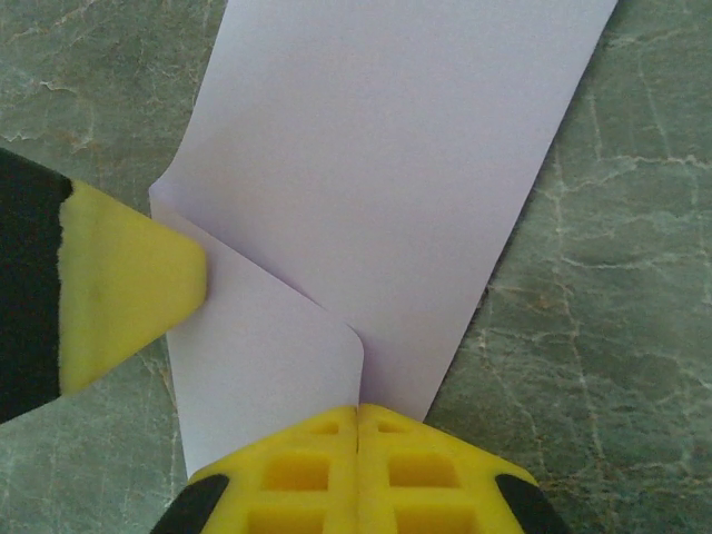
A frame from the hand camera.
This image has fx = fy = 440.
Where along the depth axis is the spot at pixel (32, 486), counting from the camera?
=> 13.8 cm
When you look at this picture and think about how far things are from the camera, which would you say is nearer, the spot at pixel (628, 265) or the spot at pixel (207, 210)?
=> the spot at pixel (628, 265)
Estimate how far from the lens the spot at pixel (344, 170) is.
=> 10.4 cm
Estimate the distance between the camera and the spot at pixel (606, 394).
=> 7.8 cm
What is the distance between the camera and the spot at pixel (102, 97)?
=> 14.7 cm
